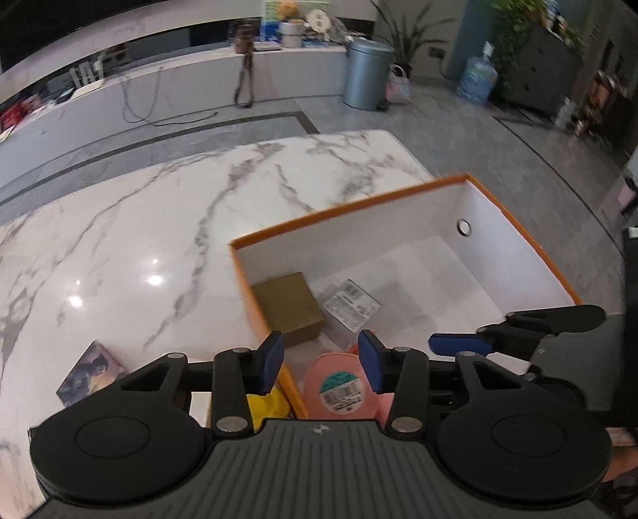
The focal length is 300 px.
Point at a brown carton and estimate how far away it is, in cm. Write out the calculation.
Position in the image: (287, 306)
Edge pixels: (276, 277), (304, 341)
Size in pixels = sqrt((304 - 276)^2 + (341 - 277)^2) = 70 px
Real size ≈ 6.9 cm
Depth = focal length * real size / size in pixels = 300 * 6.9 / 70 = 29.6 cm
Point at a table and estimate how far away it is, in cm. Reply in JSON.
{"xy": [140, 240], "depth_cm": 35.9}
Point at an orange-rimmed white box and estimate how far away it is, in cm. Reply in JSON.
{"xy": [403, 196], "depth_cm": 29.2}
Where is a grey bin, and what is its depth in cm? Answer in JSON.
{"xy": [367, 74], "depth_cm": 134.1}
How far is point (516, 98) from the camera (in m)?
1.924
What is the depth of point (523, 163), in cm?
143.9
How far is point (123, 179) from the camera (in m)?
0.433
